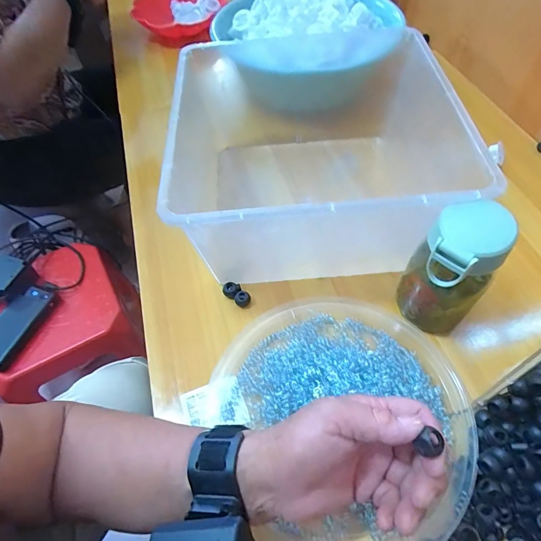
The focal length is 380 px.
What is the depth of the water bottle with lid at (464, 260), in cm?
35.6
